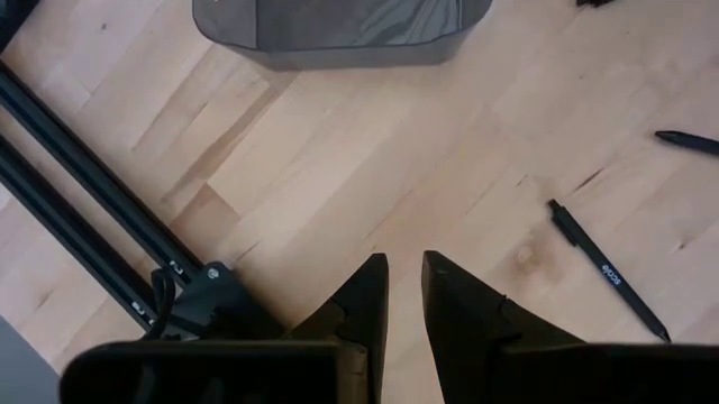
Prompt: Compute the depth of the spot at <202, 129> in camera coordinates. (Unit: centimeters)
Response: 33.3 cm

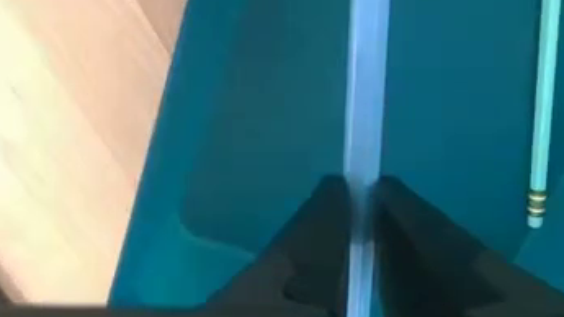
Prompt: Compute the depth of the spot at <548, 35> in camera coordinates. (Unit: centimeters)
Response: 20.3 cm

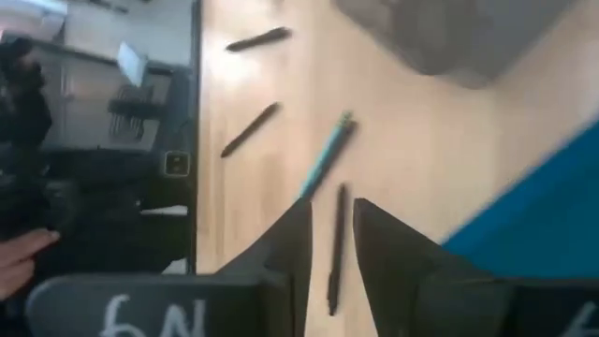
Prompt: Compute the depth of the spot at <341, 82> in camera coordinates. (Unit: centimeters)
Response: 33.3 cm

